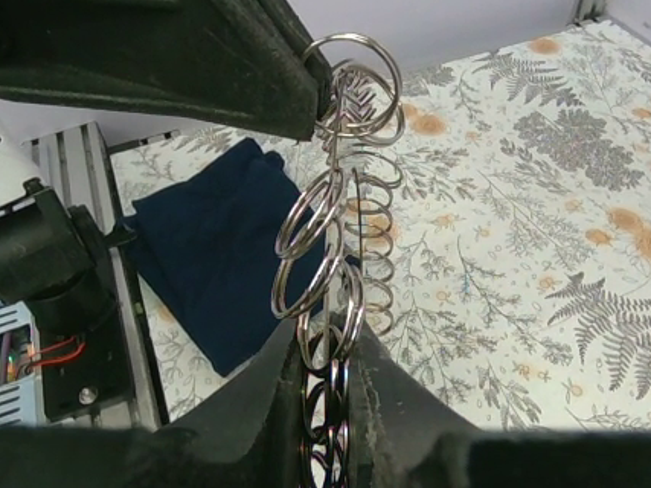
What's the camera's distance to the surface at (180, 249)? Tell me briefly.

557 mm, roughly.

Next: the surface at (198, 92) or the surface at (224, 366), which is closer to the camera? Answer in a sentence.

Pretty sure it's the surface at (198, 92).

Please report the distance between the lens and the surface at (240, 378). Tell me briefly.

99 mm from the camera.

Can you see whether the surface at (602, 23) or the surface at (532, 235) is farther from the camera? Tell me briefly.

Looks like the surface at (602, 23).

Find the depth of the surface at (438, 220). Answer in a sentence.

I'd estimate 596 mm.

